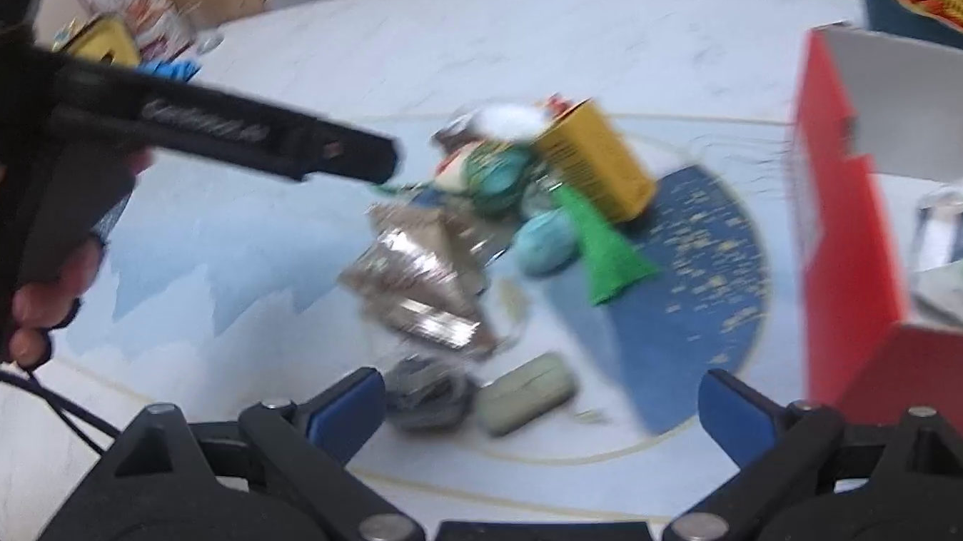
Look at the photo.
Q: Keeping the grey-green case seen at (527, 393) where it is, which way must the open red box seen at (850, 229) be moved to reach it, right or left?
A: Left.
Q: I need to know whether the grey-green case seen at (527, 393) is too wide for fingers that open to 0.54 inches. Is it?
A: Yep.
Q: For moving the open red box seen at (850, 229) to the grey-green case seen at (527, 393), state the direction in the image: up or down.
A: Down.
